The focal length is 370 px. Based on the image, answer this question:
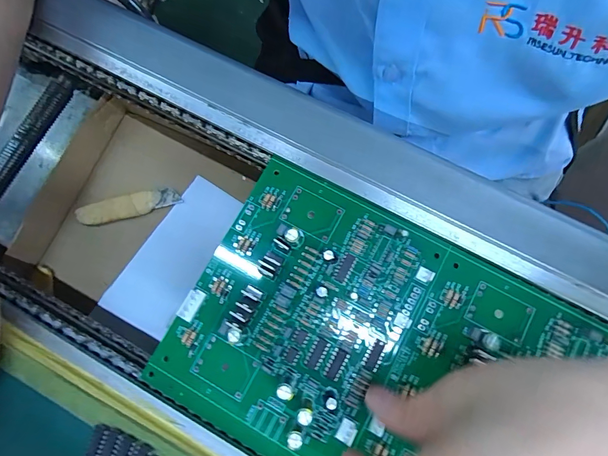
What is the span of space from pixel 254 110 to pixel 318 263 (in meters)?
0.113

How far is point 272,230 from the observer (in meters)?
0.241

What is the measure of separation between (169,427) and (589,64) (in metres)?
0.294

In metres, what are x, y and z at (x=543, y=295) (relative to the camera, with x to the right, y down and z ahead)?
(0.150, 0.043, 0.229)

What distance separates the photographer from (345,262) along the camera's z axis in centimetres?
23.3

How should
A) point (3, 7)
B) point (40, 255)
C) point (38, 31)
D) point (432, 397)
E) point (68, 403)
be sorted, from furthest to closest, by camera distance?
point (40, 255) → point (38, 31) → point (3, 7) → point (68, 403) → point (432, 397)

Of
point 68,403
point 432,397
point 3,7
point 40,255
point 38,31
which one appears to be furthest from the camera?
point 40,255

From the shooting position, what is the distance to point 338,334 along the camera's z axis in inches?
8.86

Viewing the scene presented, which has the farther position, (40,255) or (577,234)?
(40,255)

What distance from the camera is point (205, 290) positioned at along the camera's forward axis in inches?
9.18

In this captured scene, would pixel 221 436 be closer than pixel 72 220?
Yes

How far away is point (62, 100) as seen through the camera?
351 millimetres

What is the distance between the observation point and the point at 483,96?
8.92 inches

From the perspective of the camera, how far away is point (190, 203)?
353 mm

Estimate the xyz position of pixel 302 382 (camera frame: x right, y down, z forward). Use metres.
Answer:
(-0.001, 0.093, 0.220)

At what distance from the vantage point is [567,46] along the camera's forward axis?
180 mm

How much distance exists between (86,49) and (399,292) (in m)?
0.281

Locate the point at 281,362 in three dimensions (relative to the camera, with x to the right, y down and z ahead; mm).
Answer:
(-14, 82, 222)

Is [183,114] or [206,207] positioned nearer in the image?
[183,114]

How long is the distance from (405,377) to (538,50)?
19.5 cm

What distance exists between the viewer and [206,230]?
0.358 meters

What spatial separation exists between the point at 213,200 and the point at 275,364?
18.8 centimetres

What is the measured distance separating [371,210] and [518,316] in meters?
0.110
